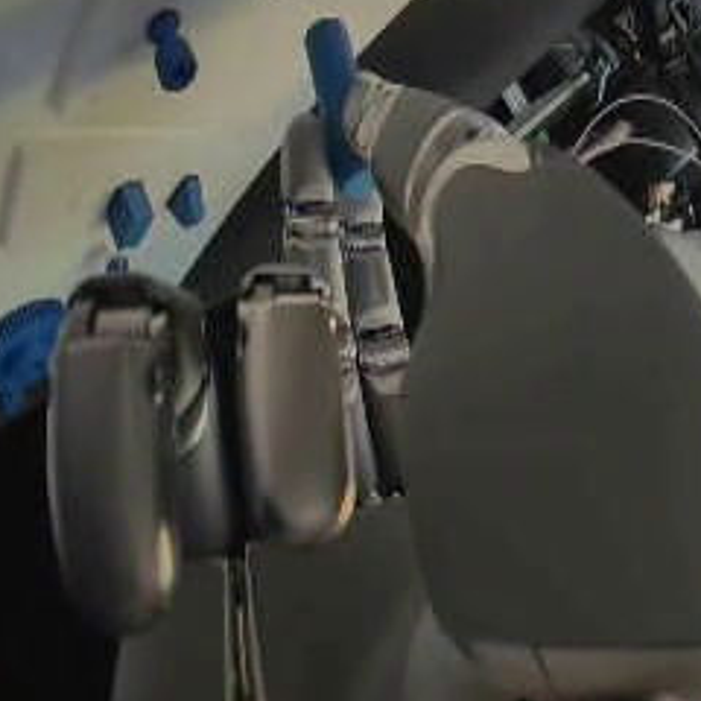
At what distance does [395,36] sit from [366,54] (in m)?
0.023

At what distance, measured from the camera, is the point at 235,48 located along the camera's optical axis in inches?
5.61

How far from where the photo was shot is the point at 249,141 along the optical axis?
221mm

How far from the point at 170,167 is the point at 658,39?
0.629m

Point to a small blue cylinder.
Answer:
(328, 83)

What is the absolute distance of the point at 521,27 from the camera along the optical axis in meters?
0.331

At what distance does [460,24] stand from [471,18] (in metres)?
0.013

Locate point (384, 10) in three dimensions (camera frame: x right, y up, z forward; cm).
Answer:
(1.2, 15.1, 18.5)

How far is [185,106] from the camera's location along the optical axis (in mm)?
155

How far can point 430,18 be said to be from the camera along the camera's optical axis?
0.727 ft

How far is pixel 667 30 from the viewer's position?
1.145 ft

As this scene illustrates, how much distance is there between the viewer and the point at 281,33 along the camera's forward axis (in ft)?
0.499

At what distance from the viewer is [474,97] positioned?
45.9 cm

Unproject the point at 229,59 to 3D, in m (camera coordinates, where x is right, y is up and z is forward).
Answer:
(-0.056, 0.095, 0.146)
